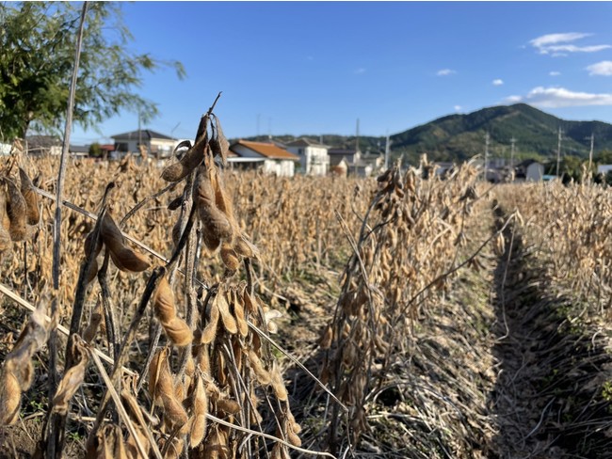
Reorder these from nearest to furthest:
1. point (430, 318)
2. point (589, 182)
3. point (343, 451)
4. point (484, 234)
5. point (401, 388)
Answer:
point (343, 451), point (401, 388), point (430, 318), point (589, 182), point (484, 234)

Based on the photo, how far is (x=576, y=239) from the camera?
5863mm

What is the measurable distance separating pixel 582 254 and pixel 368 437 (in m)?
4.12

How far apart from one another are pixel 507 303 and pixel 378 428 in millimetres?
4381

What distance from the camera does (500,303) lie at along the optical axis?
6445mm

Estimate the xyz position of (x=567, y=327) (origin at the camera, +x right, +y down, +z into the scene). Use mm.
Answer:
(2532, 954, 4840)

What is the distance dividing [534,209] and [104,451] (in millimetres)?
10922

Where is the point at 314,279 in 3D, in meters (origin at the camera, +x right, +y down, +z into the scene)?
(0.11, 0.63, 6.25)

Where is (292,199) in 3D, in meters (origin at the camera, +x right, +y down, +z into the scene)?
(-0.17, -0.37, 6.22)

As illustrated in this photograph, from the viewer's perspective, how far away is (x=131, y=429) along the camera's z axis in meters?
0.76

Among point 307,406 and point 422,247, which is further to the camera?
point 422,247

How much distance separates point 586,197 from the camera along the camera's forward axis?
639 cm

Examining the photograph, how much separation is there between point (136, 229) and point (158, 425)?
3018 mm

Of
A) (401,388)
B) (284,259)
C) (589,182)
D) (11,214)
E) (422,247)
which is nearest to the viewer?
(11,214)

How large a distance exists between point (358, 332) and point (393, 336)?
18cm

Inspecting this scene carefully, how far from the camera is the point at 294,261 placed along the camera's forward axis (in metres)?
6.30

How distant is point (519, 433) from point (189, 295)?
3.16m

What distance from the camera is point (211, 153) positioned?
86 cm

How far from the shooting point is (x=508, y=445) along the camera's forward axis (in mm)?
3193

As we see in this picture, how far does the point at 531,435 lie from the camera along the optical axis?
334 centimetres

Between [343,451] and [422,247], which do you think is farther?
[422,247]

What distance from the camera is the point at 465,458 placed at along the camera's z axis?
288cm

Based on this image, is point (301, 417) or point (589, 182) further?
point (589, 182)
